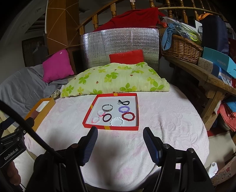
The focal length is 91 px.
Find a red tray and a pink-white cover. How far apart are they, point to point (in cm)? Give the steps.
Red tray: at (110, 128), depth ≈ 39.5 cm
Pink-white cover: at (162, 125), depth ≈ 39.0 cm
Gap across the image ≈ 24.2 cm
Depth gap = 39.5 − 39.0 = 0.5 cm
Straight-line distance = √(gap across the image² + depth gap²) = √(24.2² + 0.5²) = 24.2 cm
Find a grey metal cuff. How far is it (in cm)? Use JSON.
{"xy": [107, 108], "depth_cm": 52.2}
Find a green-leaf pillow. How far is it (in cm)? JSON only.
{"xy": [115, 79], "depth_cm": 64.1}
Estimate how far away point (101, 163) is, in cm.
28.4
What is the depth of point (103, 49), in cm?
100.4
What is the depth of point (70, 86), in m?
0.695
